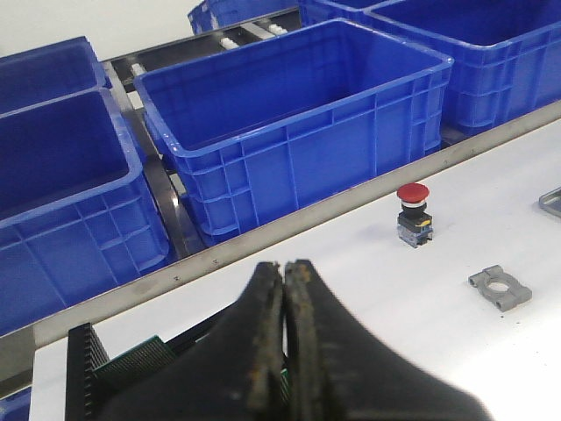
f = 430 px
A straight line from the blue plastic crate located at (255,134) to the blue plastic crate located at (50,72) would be sixty-seven centimetres long.
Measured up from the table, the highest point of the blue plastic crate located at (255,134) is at twenty-one centimetres.
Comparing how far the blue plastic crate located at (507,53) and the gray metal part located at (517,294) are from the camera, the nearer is the gray metal part.
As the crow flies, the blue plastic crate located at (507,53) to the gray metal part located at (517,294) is forty centimetres.
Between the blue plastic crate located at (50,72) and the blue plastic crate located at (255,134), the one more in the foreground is the blue plastic crate located at (255,134).
